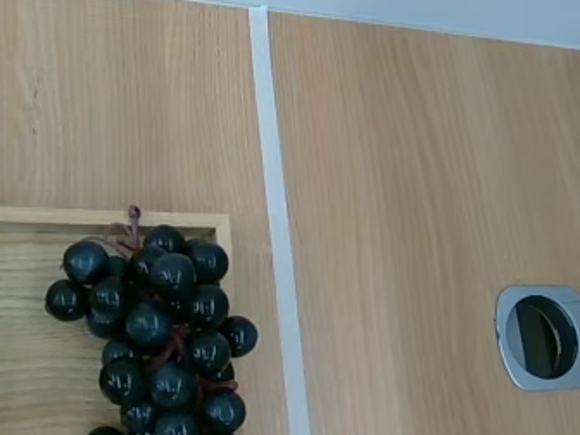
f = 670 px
- How much distance separates the camera from point (496, 280) (cm)? Digits only.
= 43.2
- Which is nearer to the camera, would you say: point (432, 271) or the tray seen at (12, 211)?
= tray seen at (12, 211)
- Depth of point (12, 6) from the viewer (cm)? Digits only.
= 40.5
- please estimate depth for the grapes seen at (157, 365)
[cm] Digits only.
= 30.0
- What's the depth of point (370, 356) in this frame (cm)? Digits only.
= 38.7
